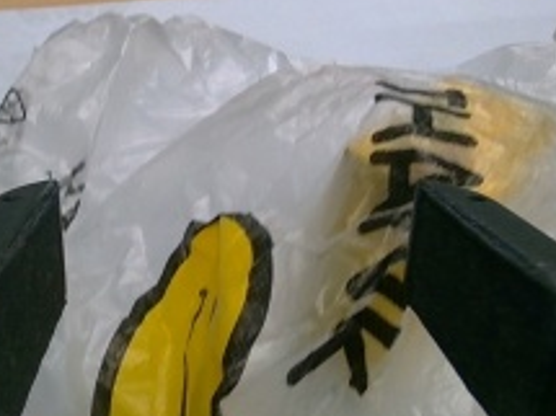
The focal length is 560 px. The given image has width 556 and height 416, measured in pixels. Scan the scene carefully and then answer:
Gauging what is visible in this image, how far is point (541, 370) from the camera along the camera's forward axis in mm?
77

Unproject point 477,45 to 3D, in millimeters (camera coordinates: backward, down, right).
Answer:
(-490, -134, 160)

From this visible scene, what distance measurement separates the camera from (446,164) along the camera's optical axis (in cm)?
16.6

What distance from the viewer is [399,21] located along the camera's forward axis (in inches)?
19.69

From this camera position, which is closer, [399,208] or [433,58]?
[399,208]

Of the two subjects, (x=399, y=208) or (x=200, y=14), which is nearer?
(x=399, y=208)

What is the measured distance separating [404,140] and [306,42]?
301 mm

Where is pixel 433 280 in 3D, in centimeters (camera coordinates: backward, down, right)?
(-10.1, 1.2, 2.5)

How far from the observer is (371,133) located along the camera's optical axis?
0.567ft

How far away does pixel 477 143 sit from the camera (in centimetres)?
17.5

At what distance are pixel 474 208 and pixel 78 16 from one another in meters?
0.407

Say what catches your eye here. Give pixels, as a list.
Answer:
- bag (249, 213)

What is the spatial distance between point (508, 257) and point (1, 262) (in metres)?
0.068

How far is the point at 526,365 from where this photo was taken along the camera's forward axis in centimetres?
8.0

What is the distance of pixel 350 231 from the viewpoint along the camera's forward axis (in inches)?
6.54

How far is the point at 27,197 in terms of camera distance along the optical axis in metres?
0.090
